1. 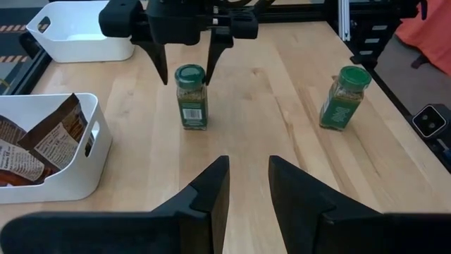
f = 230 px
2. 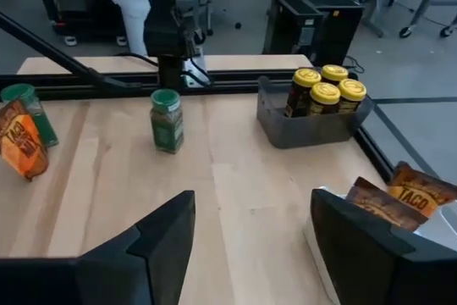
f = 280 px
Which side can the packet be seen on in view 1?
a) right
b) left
b)
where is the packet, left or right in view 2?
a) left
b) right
a)
